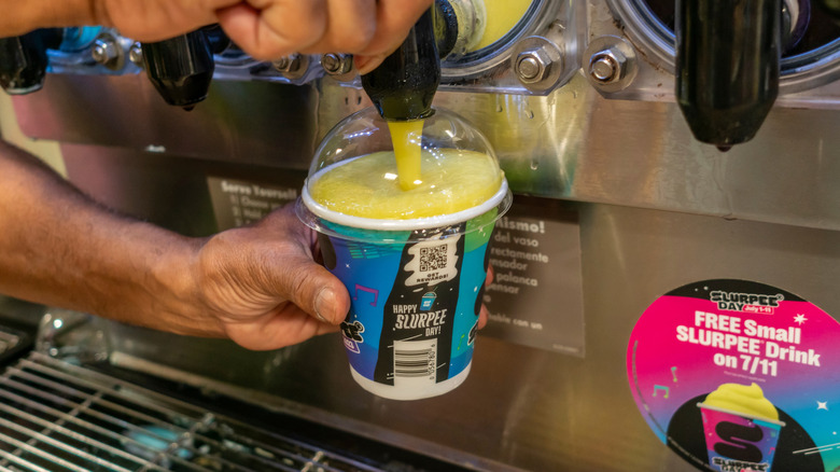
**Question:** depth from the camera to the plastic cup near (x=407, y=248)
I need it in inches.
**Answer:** Somewhere near 20.6 in.

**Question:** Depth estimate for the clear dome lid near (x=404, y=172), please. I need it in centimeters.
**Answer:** I'd estimate 53.3 cm.

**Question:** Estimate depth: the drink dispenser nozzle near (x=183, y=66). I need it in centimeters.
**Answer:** Roughly 57.2 cm.

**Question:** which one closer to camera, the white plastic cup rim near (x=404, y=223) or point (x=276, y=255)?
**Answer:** the white plastic cup rim near (x=404, y=223)

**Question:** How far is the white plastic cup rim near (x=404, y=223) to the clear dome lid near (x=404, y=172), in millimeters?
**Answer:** It comes to 30 mm.

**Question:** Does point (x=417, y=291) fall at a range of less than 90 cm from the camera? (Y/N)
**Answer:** Y

